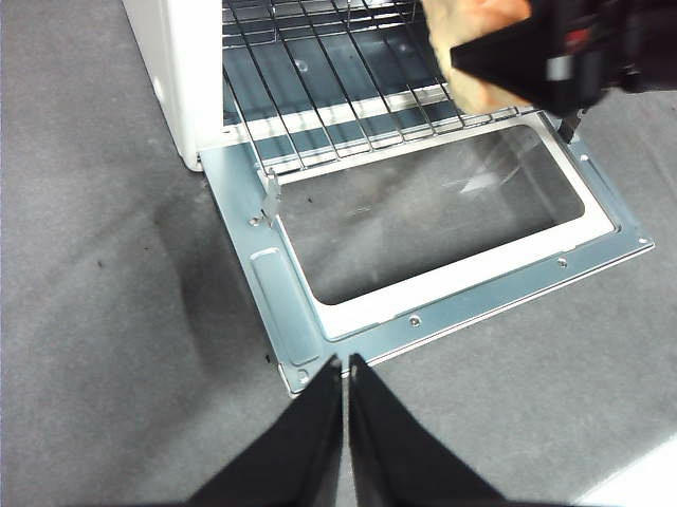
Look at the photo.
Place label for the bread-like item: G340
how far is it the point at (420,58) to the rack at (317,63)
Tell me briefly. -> Best guess: 9.3 centimetres.
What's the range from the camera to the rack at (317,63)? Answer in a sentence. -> Its depth is about 38.4 centimetres.
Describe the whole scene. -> A small white toaster oven sits on a dark grey surface, seen from above. A black gripper at the upper right is by a light brown, bread-like item over the wire rack. Another dark gripper-like shape reaches in from the bottom edge.
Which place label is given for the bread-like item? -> G340
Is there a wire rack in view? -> Yes, there is.
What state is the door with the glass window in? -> It is open, folded down.
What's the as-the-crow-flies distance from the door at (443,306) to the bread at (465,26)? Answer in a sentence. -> It comes to 16.3 centimetres.
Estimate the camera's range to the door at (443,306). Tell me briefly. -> About 30.0 centimetres from the camera.
